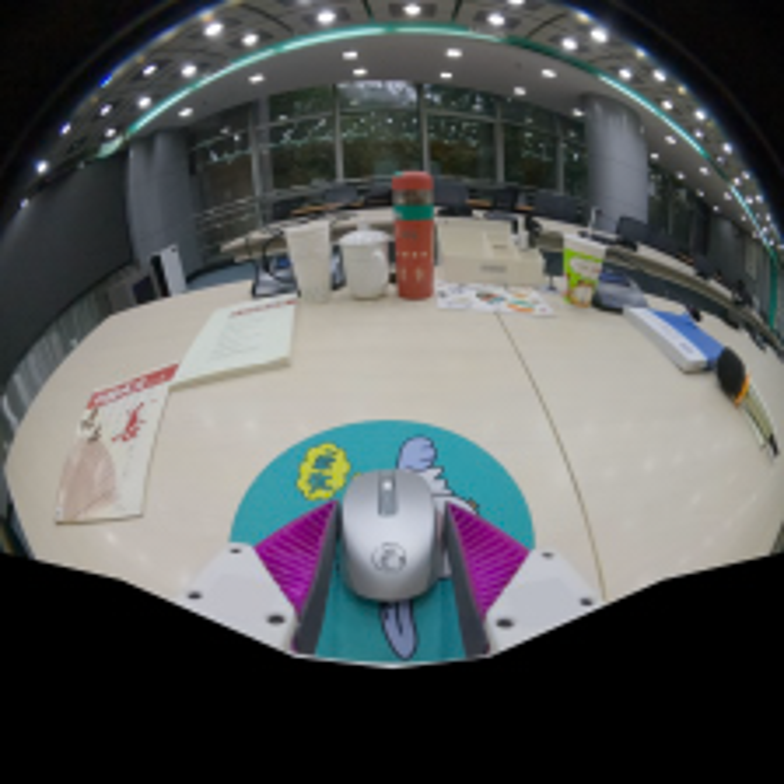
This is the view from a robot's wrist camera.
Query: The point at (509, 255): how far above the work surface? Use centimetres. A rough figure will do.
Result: 6
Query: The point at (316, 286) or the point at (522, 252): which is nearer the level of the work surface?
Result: point at (316, 286)
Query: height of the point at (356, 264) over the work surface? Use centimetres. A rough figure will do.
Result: 7
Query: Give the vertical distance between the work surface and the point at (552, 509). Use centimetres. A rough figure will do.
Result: 0
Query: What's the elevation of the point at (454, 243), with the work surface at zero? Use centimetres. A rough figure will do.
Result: 7
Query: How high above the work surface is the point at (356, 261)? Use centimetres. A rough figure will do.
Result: 7
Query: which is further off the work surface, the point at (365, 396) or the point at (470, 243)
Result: point at (470, 243)
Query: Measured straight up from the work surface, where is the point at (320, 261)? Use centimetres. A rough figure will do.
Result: 7
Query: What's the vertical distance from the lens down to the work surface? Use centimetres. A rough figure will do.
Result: 20
